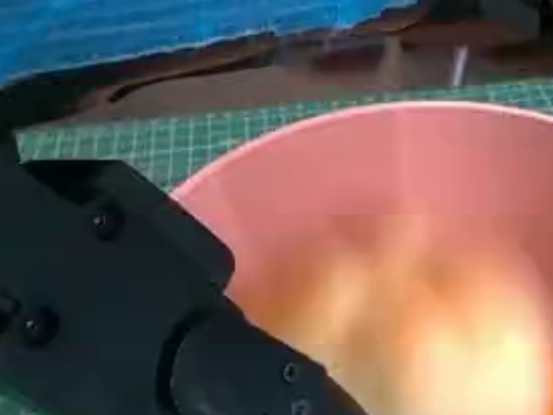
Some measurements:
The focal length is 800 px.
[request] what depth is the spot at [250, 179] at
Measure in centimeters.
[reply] 26.0 centimeters
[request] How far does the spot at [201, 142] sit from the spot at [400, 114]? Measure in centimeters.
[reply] 18.3 centimeters
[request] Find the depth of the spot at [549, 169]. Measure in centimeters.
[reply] 27.0 centimeters
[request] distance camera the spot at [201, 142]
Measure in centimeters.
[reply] 43.9 centimeters
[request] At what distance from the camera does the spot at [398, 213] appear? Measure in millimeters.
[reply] 286 millimeters
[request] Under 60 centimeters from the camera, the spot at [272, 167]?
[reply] yep
